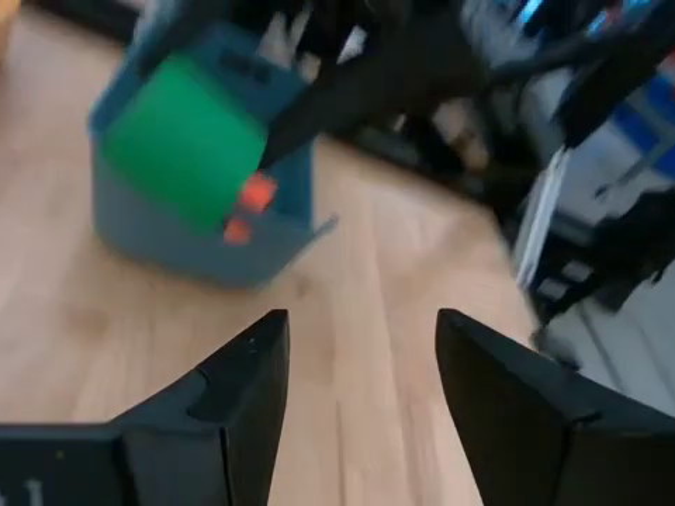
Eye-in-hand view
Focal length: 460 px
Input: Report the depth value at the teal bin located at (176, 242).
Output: That's 10.0 inches.
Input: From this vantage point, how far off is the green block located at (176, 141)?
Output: It's roughly 4.0 inches from the lens.
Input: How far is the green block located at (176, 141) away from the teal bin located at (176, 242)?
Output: Estimated: 6.4 inches.
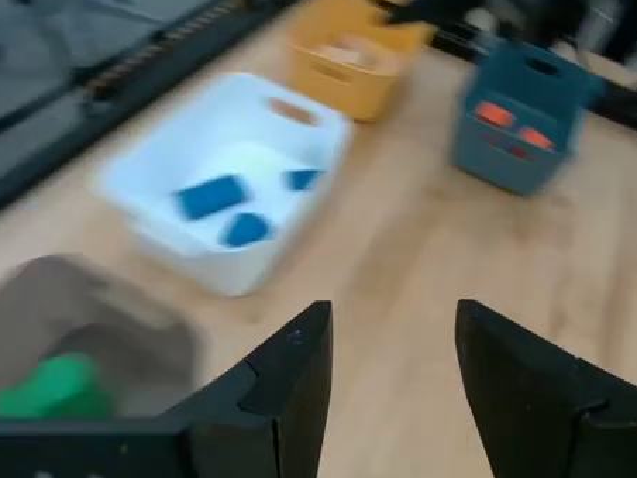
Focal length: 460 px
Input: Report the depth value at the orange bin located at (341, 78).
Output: That's 20.1 inches.
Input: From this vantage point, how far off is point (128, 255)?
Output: It's roughly 16.4 inches from the lens.
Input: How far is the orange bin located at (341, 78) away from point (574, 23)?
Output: Estimated: 13.3 inches.
